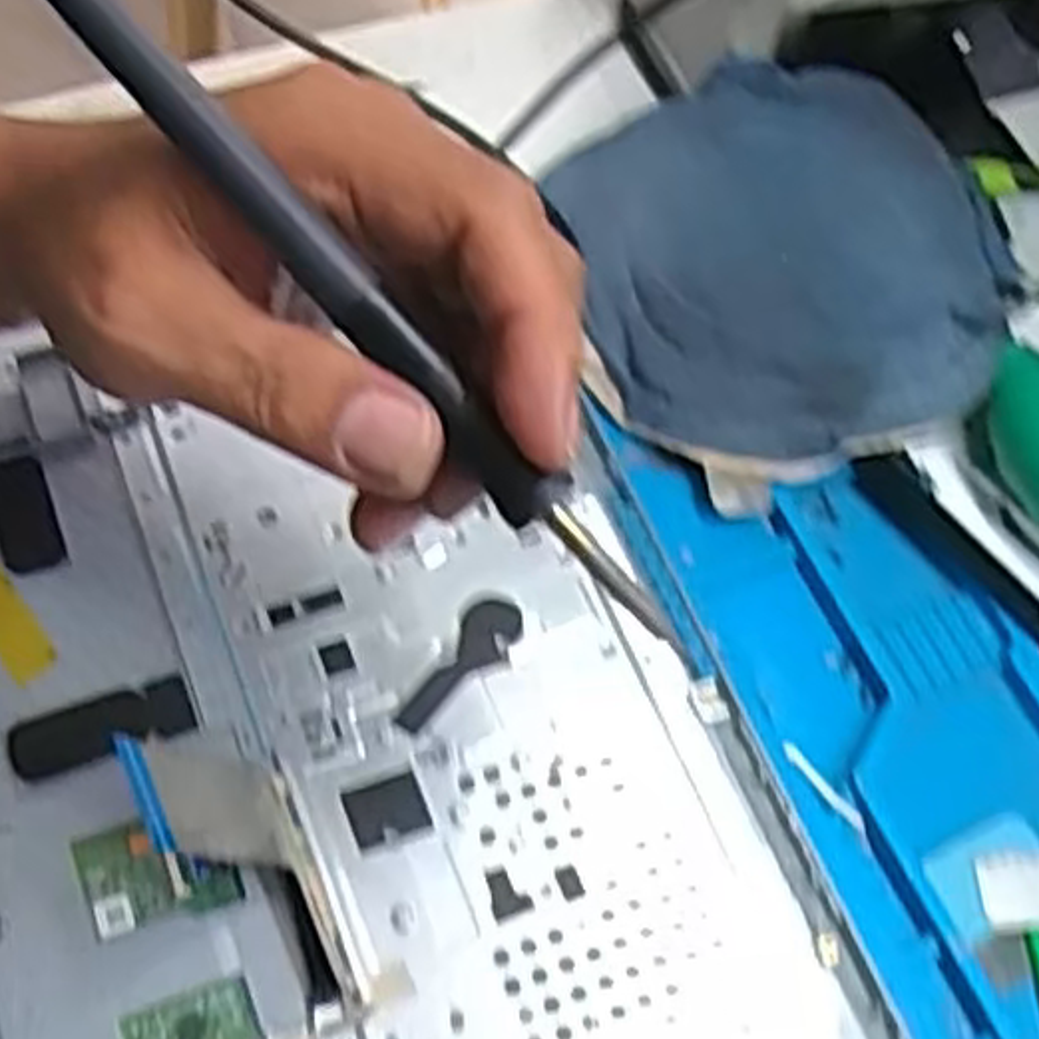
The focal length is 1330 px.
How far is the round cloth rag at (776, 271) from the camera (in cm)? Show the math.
Edges: (585, 271), (1018, 271)
True size ≈ 15.0 cm
Size in pixels = 1018 - 585 = 433 px
Depth = focal length * true size / size in pixels = 1330 * 15.0 / 433 = 46.1 cm
